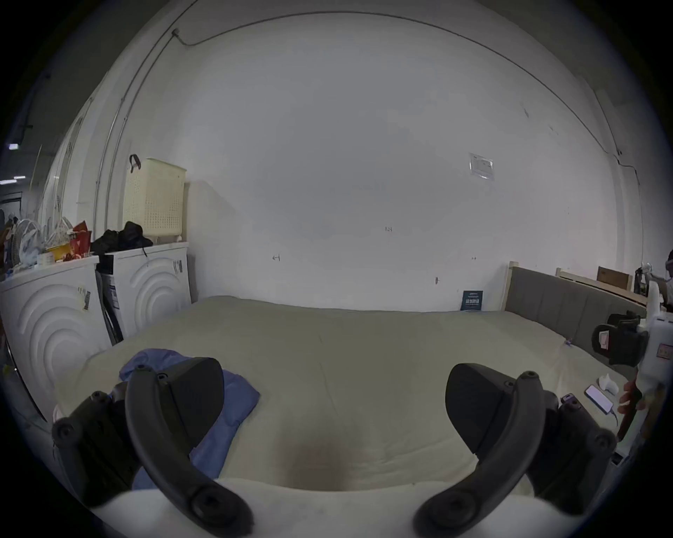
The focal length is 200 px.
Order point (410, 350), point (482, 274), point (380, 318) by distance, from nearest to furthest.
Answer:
point (410, 350) < point (380, 318) < point (482, 274)

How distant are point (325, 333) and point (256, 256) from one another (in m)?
0.668

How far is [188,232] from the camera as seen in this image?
114.9cm

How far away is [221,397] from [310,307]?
3.468ft

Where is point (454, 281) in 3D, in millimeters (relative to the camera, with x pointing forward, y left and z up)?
(1147, -761, -75)

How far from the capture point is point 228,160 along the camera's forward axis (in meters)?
1.063

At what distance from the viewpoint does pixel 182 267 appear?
1.000 m

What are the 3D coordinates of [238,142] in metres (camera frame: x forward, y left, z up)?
(1.040, 0.656, 0.851)

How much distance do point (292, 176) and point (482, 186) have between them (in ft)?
4.091

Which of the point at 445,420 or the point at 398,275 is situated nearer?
the point at 445,420

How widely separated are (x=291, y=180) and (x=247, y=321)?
32.08 inches

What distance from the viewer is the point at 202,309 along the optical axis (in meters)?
0.896

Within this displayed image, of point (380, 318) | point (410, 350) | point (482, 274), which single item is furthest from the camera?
point (482, 274)

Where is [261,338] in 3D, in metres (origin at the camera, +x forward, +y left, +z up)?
(0.715, 0.295, -0.270)

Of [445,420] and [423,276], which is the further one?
[423,276]

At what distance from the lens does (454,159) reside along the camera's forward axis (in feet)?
3.342

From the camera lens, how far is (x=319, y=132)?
3.362ft

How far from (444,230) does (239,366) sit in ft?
4.083

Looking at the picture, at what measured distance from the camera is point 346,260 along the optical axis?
1.146 metres

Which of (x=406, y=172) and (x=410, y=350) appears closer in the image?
(x=410, y=350)

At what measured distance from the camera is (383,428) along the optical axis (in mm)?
348

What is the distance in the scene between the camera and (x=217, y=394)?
0.233 feet

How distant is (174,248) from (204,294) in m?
0.425
